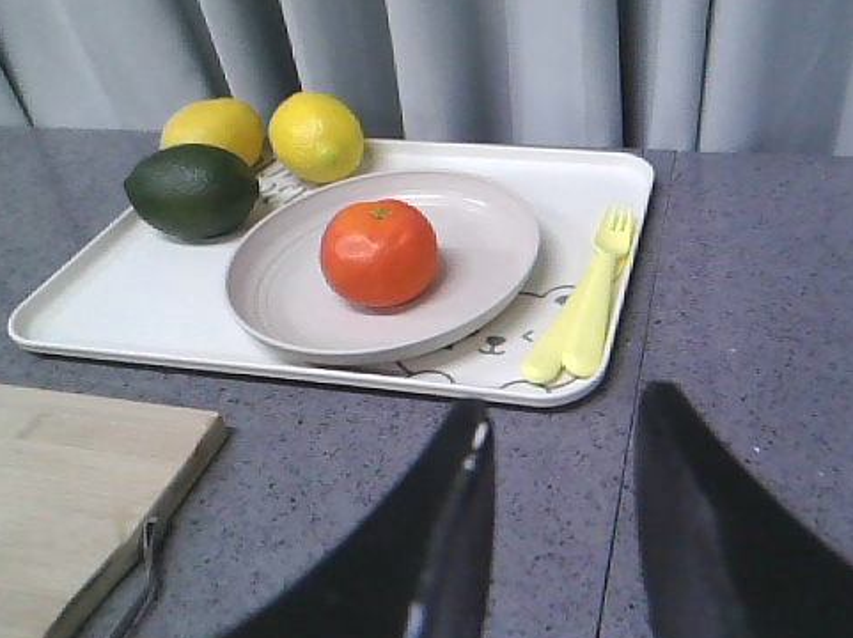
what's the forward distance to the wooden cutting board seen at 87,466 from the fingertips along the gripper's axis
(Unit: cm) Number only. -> 26.4
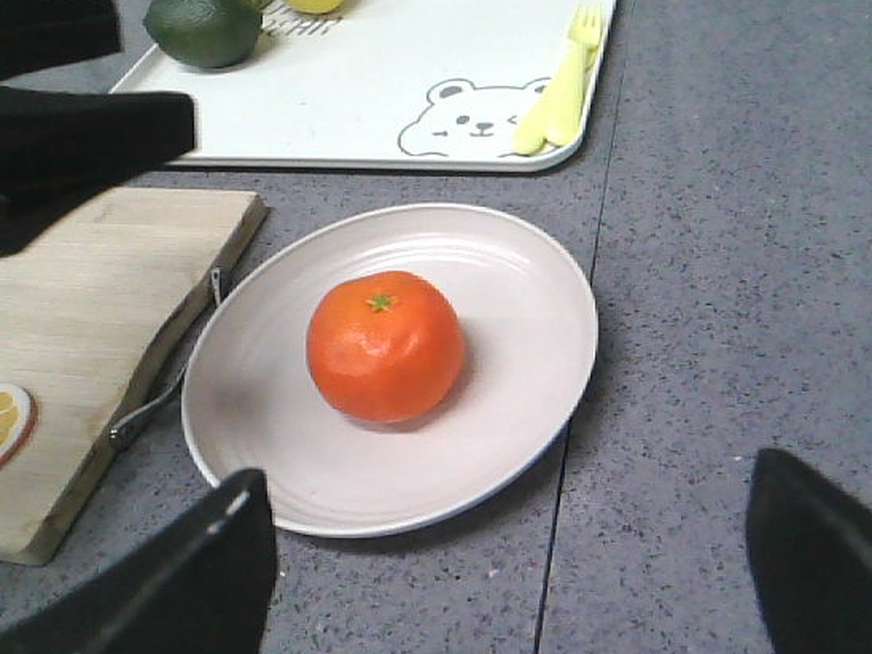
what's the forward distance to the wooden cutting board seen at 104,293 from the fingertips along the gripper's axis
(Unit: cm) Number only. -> 31.9
